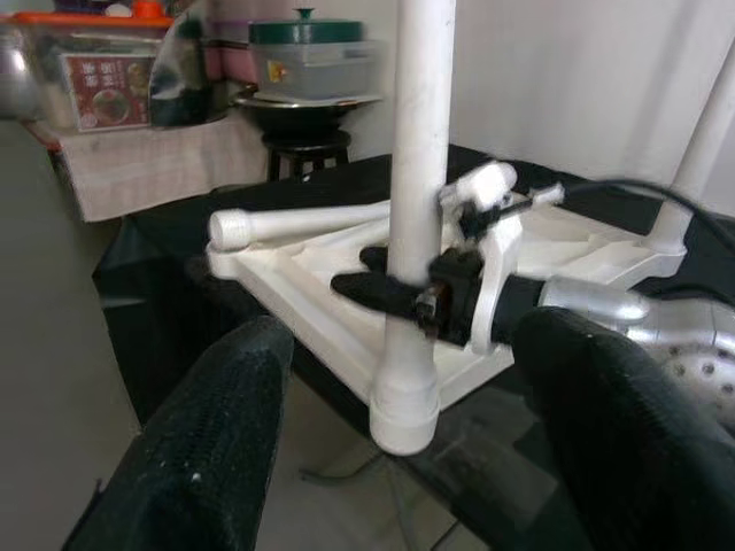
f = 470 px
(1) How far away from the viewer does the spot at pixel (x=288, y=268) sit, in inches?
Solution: 22.3in, roughly.
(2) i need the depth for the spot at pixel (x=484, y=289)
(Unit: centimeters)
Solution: 26.2cm from the camera.
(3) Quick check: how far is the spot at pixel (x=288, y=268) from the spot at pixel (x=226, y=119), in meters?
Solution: Just about 0.894m.
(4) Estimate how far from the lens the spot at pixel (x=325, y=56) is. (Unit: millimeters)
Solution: 1037mm.
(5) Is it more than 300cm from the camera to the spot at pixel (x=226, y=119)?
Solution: No.
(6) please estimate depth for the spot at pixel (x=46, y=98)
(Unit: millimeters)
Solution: 1088mm.
